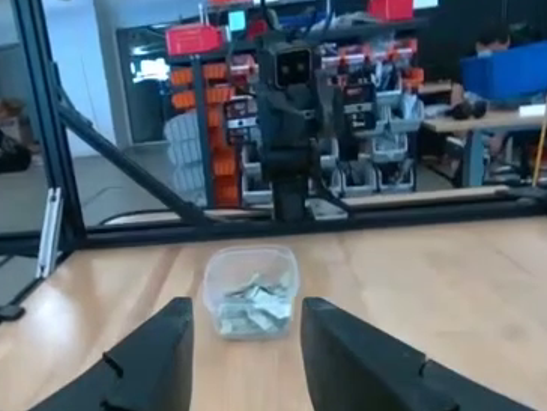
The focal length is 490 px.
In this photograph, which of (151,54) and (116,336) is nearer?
(116,336)

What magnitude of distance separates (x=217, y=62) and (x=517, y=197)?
2057mm

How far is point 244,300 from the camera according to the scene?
0.481 metres

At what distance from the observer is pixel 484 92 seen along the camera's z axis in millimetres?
2424

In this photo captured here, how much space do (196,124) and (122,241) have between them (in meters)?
2.100

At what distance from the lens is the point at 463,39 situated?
3829 millimetres

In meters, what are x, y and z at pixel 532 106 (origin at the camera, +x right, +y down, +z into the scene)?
(1.108, -0.425, 2.327)

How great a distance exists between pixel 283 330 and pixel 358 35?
1907mm

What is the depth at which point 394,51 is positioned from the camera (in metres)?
2.170

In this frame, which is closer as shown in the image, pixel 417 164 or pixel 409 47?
pixel 409 47

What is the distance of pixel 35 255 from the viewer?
0.782 metres

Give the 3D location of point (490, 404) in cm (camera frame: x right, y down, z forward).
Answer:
(2.7, 2.5, 6.4)

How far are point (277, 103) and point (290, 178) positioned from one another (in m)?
0.140

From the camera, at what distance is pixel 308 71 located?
0.652 meters

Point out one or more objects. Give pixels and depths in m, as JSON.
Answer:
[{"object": "tub", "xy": [253, 298], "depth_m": 0.484}]

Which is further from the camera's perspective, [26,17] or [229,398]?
[26,17]

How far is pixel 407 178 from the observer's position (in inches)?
91.25

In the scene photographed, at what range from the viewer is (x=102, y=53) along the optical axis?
506.9cm
